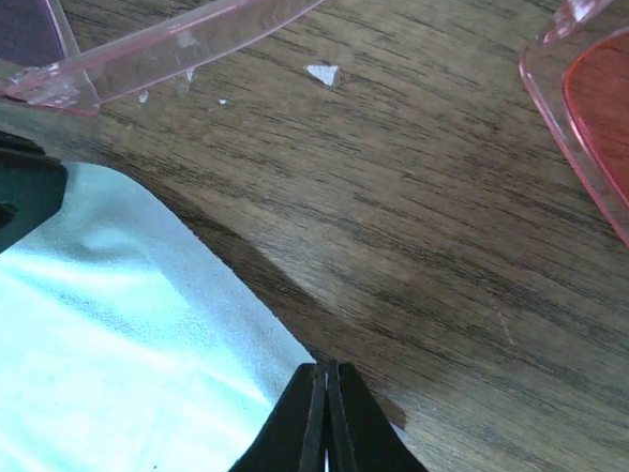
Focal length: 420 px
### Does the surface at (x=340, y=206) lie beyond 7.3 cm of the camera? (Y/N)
Y

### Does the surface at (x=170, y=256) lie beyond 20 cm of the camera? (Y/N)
N

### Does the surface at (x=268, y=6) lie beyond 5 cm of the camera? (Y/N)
Y

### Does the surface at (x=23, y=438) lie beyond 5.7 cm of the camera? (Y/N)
Y

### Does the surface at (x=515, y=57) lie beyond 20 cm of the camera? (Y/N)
N

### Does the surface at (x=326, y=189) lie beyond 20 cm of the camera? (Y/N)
N

